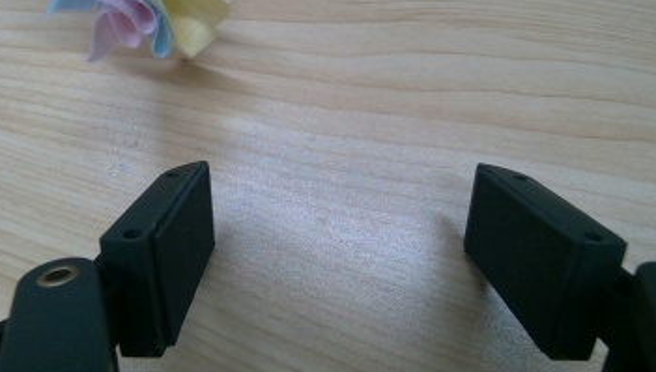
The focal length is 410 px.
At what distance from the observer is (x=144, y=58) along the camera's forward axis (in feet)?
0.429

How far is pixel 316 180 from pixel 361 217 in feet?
0.053

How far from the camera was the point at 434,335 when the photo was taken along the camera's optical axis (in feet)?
0.312

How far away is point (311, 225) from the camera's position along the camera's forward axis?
0.349 feet

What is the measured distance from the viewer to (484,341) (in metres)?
0.095

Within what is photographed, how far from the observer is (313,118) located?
0.123 metres

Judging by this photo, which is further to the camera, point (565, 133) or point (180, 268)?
point (565, 133)

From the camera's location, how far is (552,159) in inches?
4.71

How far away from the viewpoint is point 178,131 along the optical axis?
11.8 centimetres

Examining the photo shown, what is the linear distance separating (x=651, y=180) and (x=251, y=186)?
112mm

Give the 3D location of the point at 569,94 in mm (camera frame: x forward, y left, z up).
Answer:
(132, -76, 29)

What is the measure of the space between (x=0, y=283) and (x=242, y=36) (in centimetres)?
10.0

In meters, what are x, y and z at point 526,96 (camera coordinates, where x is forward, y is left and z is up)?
(0.131, -0.062, 0.028)

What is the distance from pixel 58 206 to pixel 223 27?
0.258 feet

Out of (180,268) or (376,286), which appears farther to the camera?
(376,286)

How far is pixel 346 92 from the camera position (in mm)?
128

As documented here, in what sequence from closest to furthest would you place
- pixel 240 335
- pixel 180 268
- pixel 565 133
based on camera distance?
pixel 180 268
pixel 240 335
pixel 565 133

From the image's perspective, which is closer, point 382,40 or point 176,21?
point 176,21

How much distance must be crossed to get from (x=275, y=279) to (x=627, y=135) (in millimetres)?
112

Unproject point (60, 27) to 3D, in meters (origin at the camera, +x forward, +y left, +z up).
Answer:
(0.136, 0.094, 0.056)

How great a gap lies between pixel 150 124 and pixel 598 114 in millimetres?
137

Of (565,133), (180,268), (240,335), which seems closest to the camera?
(180,268)

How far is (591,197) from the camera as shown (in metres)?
0.114
